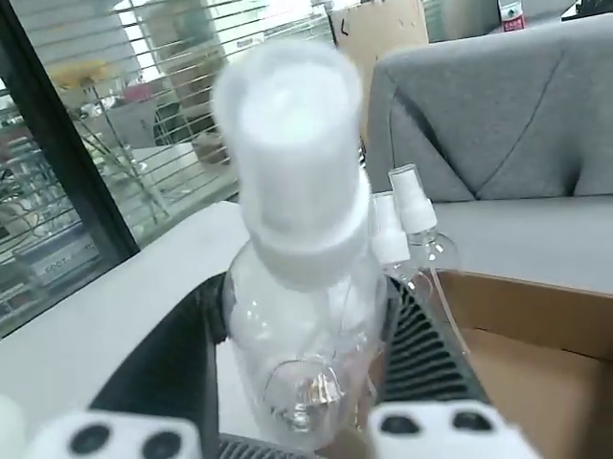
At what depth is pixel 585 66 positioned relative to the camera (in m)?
0.370

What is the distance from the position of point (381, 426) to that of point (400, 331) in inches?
1.45

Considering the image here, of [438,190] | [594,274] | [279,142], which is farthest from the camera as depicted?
[438,190]

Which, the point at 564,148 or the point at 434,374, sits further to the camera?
the point at 564,148

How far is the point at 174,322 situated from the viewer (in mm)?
109

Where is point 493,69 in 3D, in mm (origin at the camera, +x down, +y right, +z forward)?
(-153, 170, 412)

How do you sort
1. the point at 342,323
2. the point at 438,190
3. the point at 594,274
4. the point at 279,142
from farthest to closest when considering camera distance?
the point at 438,190, the point at 594,274, the point at 342,323, the point at 279,142

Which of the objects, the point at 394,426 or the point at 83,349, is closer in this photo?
the point at 394,426

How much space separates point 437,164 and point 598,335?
271 millimetres

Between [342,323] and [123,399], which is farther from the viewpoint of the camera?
[342,323]

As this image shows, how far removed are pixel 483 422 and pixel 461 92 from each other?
1.357 feet

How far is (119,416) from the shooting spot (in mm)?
77

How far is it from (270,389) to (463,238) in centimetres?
39.7

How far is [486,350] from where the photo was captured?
1.048ft

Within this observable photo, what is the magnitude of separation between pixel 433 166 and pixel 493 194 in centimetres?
7.6

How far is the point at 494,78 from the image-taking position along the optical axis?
41.6 centimetres

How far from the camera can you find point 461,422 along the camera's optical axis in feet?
0.260

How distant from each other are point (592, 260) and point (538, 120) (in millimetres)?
140

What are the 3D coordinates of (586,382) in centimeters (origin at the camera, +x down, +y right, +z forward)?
(9.7, 17.1, 27.3)

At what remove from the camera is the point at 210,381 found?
0.096 meters

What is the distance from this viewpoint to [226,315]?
119 mm

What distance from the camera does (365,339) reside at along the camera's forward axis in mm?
123

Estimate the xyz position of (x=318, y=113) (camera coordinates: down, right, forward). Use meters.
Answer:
(-0.020, 0.001, 0.075)
